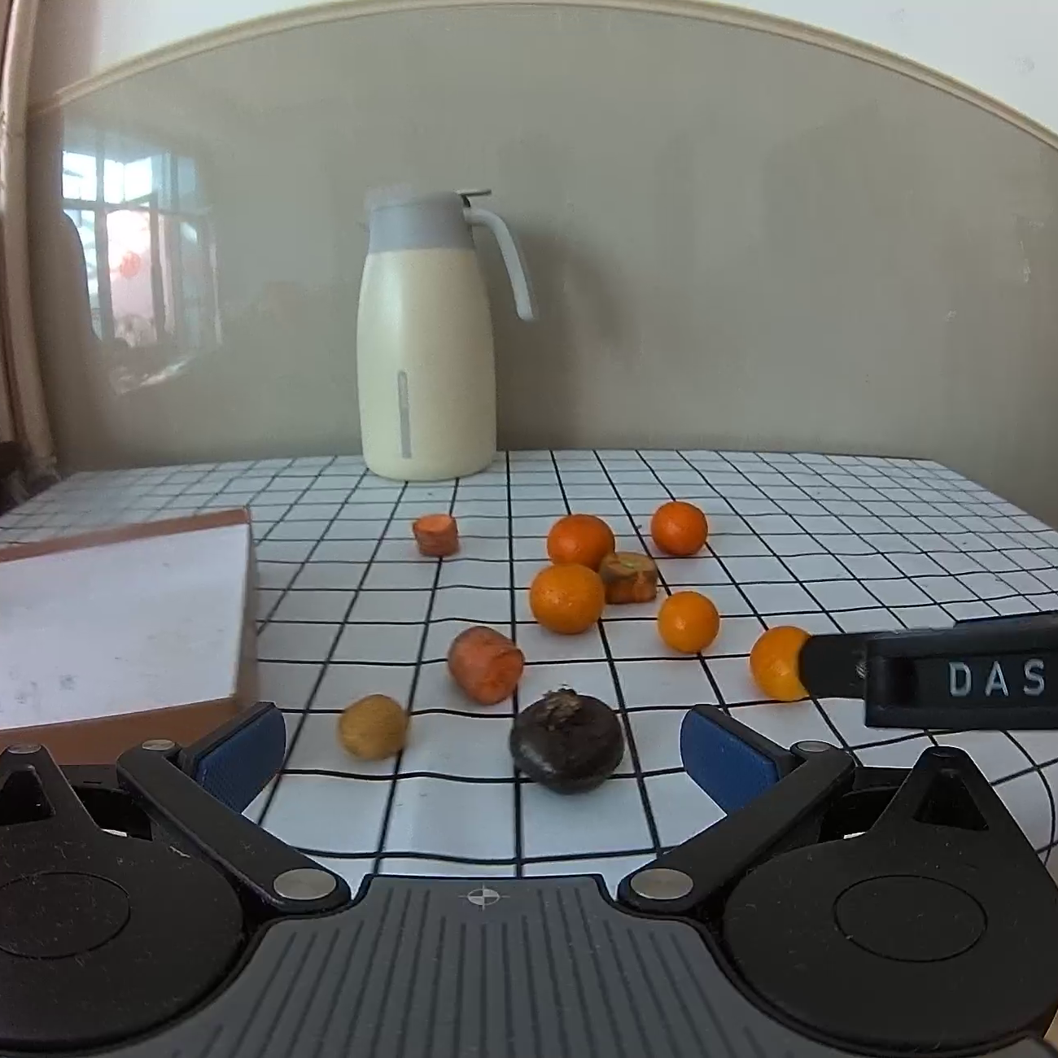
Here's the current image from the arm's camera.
Now determine: the carrot stub at (x=486, y=664) or the cream jug at (x=426, y=343), which is farther from the camera? Reply in plain English.
=> Of the two, the carrot stub at (x=486, y=664) and the cream jug at (x=426, y=343), the farther is the cream jug.
Is the dark shrivelled fruit at (x=566, y=739) or is the checked tablecloth at (x=850, y=521) the farther one from the camera? Reply in plain English.
=> Depth comparison of the dark shrivelled fruit at (x=566, y=739) and the checked tablecloth at (x=850, y=521): the farther is the checked tablecloth.
I'd like to know the width of the carrot stub at (x=486, y=664). Reply in plain English.
=> Edge to edge, the carrot stub at (x=486, y=664) spans 0.03 metres.
For a two-finger grasp, how wide is the small yellowish fruit at (x=373, y=726)? Reply in plain English.
=> Edge to edge, the small yellowish fruit at (x=373, y=726) spans 0.03 metres.
Distance of the small yellowish fruit at (x=373, y=726) relative to the shallow brown box at (x=76, y=627)? Reply in plain English.
=> In the real scene, the shallow brown box at (x=76, y=627) and the small yellowish fruit at (x=373, y=726) are separated by 0.23 metres, point to point.
